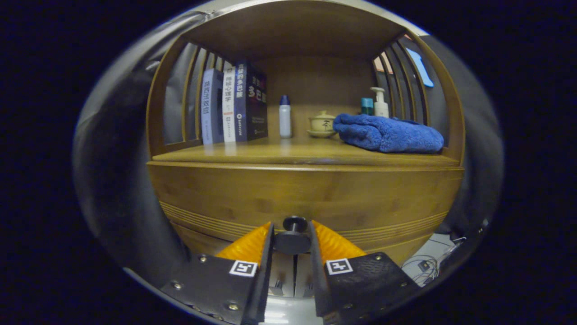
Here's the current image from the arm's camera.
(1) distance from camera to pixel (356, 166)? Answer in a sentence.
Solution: It's 138 millimetres away.
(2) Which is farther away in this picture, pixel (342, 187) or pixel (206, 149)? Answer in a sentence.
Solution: I think pixel (206, 149).
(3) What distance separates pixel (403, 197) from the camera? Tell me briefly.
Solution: Maybe 132 millimetres.
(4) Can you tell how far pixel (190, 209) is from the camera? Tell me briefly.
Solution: 174 millimetres.
